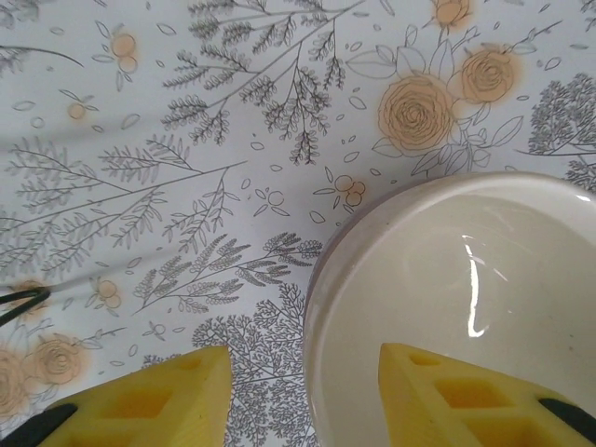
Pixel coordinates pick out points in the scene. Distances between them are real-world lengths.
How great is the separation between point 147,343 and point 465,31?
0.240 m

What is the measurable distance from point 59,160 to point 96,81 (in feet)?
0.155

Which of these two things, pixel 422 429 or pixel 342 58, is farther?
pixel 342 58

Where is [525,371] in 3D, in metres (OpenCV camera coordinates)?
(0.093, 0.061, 0.148)

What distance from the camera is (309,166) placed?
0.634ft

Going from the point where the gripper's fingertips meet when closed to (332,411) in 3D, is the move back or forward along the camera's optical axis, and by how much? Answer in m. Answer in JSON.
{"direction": "forward", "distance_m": 0.019}

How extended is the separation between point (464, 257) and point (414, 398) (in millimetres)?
101

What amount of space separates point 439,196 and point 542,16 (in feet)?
0.518

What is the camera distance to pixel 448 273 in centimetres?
15.7

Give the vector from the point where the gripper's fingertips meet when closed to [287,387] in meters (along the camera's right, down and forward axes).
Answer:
(-0.009, 0.057, 0.111)

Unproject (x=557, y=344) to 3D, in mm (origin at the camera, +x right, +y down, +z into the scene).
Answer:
(100, 47, 140)

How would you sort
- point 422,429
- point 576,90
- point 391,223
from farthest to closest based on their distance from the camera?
1. point 576,90
2. point 391,223
3. point 422,429

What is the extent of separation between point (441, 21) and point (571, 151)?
9.6 cm

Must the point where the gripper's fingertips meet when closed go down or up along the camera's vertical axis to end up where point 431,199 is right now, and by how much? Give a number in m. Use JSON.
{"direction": "up", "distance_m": 0.042}

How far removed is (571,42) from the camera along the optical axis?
0.185 meters

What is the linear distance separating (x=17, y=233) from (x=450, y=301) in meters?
0.229

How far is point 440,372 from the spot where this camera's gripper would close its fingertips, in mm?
34

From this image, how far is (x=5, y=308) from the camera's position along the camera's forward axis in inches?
8.02

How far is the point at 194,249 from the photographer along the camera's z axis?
198mm

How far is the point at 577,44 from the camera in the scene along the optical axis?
185 millimetres

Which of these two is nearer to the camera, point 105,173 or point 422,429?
point 422,429

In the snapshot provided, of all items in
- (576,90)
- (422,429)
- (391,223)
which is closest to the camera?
(422,429)

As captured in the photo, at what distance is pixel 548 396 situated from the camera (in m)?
0.064

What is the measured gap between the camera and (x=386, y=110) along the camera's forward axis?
0.623 feet

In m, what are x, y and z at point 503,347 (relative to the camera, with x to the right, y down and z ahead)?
(0.087, 0.054, 0.155)

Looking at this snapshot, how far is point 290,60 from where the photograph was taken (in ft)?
0.619

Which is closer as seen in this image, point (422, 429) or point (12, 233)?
point (422, 429)
